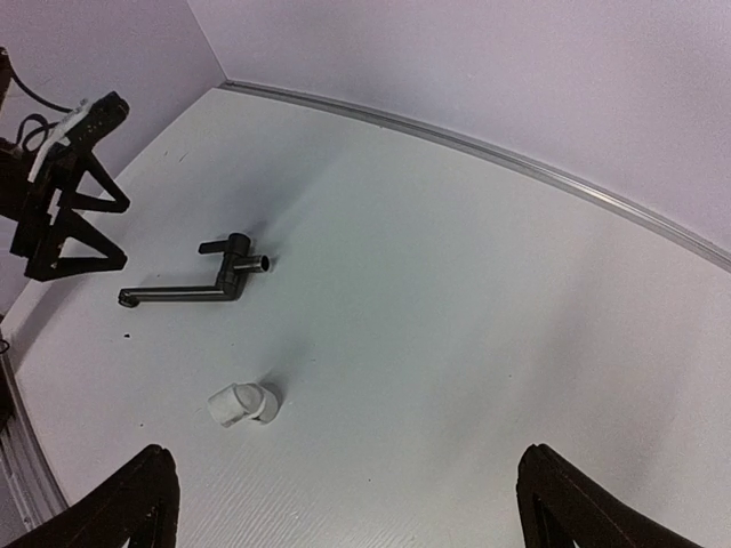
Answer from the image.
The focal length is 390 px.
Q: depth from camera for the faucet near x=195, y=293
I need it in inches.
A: 17.9 in.
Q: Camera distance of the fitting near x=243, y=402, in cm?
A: Roughly 33.7 cm from the viewpoint.
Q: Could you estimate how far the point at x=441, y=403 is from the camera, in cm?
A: About 34.5 cm from the camera.
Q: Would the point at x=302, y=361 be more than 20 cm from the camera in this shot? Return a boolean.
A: True
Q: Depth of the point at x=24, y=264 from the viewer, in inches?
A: The depth is 24.0 in.
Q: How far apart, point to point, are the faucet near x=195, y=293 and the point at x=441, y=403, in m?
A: approx 0.312 m
